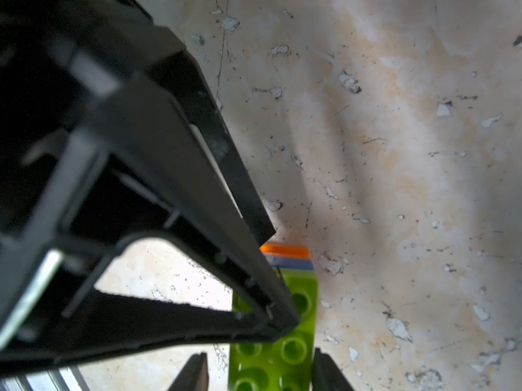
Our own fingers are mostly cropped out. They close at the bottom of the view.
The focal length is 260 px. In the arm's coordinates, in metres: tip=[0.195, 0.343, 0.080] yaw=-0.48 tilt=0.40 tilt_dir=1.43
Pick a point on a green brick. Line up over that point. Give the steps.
Green brick: at (270, 388)
Where the gripper would land: (250, 369)
Gap right in the picture: about 0.007 m
Gap up in the picture: about -0.003 m
Picture right, in the arm's axes = (cos(yaw), sin(yaw)) = (cos(-0.48), sin(-0.48)) = (0.887, -0.462)
Picture up, in the arm's axes = (-sin(yaw), cos(yaw)) = (0.462, 0.887)
Move = gap right * picture right + gap up * picture up = 0.007 * (0.887, -0.462) + (-0.003) * (0.462, 0.887) = (0.005, -0.006) m
Target = tip + move = (0.195, 0.343) + (0.005, -0.006) = (0.200, 0.337) m
Distance to move = sqrt(0.005^2 + (-0.006)^2) = 0.008 m
Lined up already (within 0.02 m)? 0.008 < 0.02, so yes
